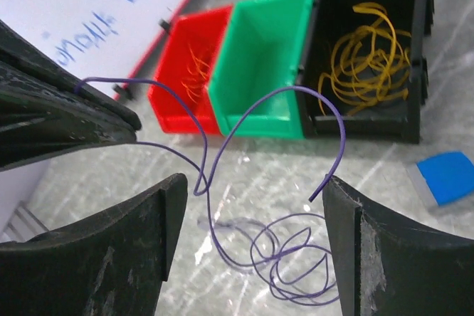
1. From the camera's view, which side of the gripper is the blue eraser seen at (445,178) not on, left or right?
Left.
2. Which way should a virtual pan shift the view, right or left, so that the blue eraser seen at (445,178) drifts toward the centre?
Right.
